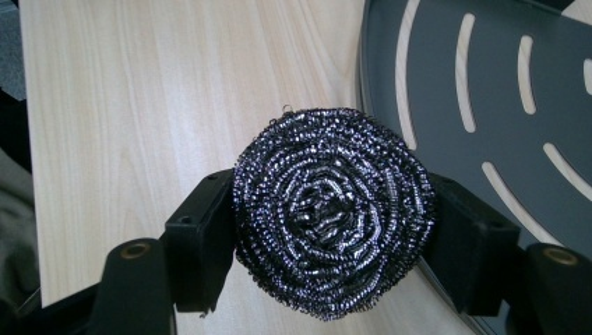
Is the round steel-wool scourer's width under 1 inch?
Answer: No.
